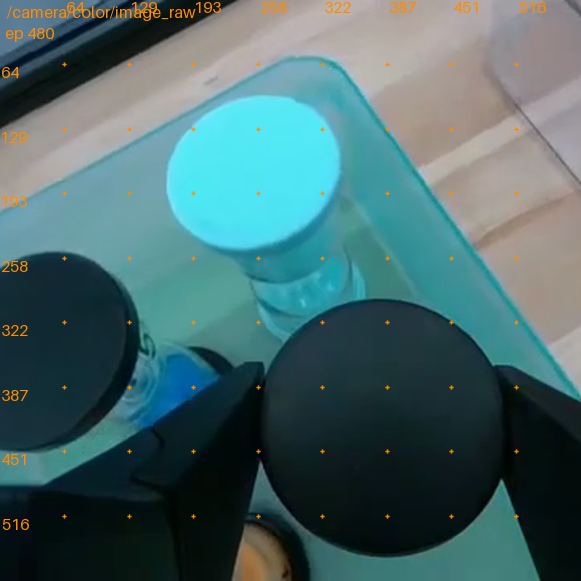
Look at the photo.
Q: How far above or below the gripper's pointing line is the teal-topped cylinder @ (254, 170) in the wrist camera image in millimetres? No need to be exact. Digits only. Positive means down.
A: -41
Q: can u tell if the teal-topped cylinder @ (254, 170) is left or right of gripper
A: left
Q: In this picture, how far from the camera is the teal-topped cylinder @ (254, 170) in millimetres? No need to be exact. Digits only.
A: 128
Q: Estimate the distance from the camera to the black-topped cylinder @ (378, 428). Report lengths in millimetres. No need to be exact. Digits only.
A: 89
